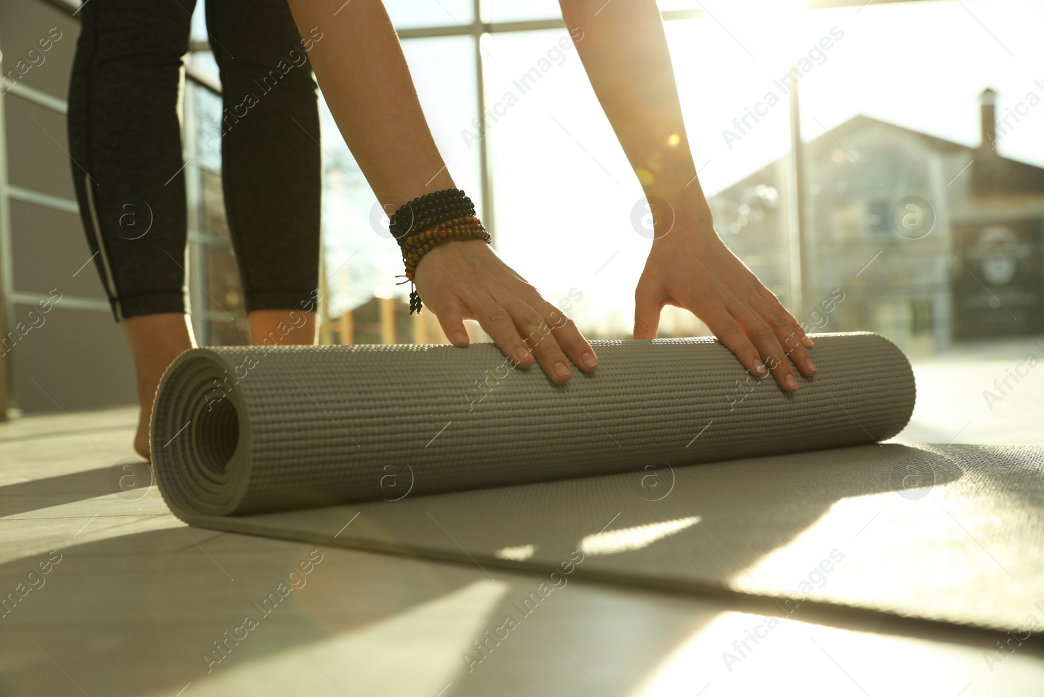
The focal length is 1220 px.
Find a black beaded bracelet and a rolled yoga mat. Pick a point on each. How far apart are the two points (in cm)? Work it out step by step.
Black beaded bracelet: at (433, 223), depth ≈ 94.8 cm
Rolled yoga mat: at (491, 417), depth ≈ 88.9 cm
Gap across the image ≈ 15.4 cm
Depth gap = 94.8 - 88.9 = 5.9 cm
Straight-line distance = √(gap across the image² + depth gap²) = √(15.4² + 5.9²) = 16.5 cm
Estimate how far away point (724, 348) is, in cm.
104.0
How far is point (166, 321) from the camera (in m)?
1.117
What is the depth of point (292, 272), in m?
1.254
